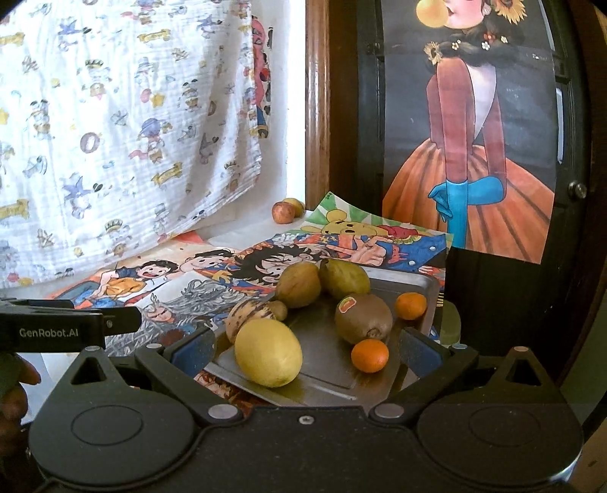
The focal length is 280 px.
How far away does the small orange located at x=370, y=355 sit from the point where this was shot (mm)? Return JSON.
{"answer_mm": 233}

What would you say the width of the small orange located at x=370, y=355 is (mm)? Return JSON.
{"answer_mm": 34}

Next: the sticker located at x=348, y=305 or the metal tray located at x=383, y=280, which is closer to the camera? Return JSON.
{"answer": "sticker"}

